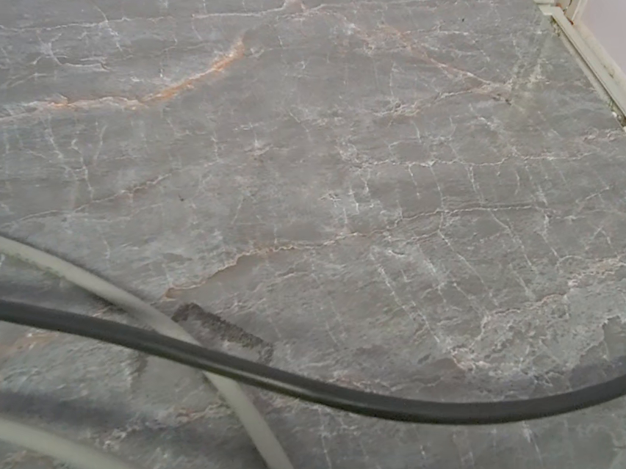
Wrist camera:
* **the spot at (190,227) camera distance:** 9 inches
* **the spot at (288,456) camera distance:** 6 inches
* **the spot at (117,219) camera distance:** 9 inches
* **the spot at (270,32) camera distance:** 13 inches
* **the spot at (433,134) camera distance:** 10 inches
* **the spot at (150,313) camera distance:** 8 inches
